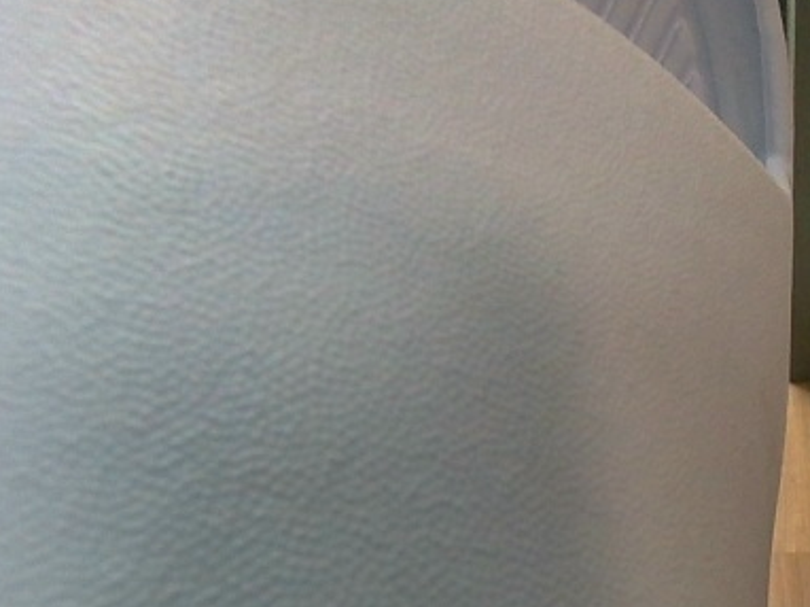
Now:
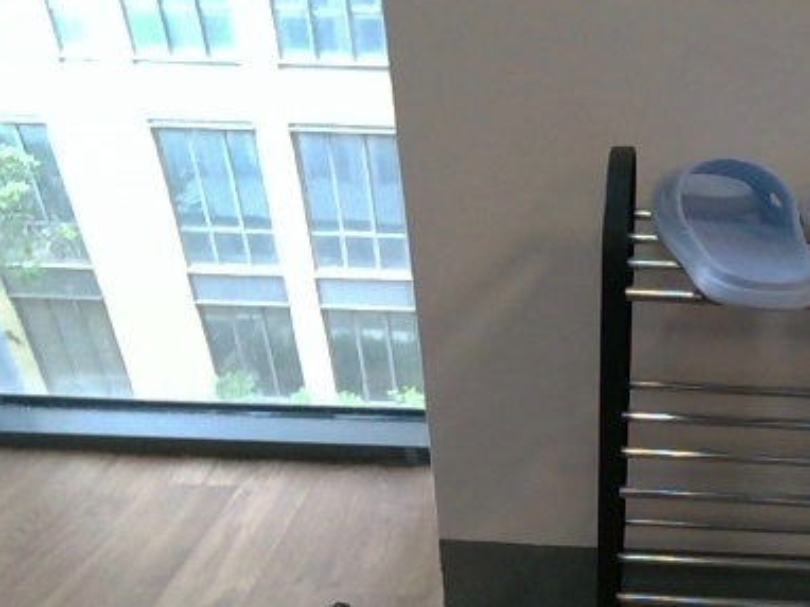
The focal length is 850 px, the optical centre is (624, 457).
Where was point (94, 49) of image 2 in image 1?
out of view
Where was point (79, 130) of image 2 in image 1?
out of view
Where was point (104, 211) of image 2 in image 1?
out of view
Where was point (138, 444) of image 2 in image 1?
hidden
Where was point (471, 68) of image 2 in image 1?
out of view
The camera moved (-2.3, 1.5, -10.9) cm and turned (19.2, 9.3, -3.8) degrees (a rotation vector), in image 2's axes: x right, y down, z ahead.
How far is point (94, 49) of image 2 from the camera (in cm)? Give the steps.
Match in image 1: out of view, so can't triangulate
Estimated depth ~ 109.1 cm
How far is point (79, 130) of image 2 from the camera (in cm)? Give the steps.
Match in image 1: out of view, so can't triangulate
Estimated depth ~ 115.5 cm
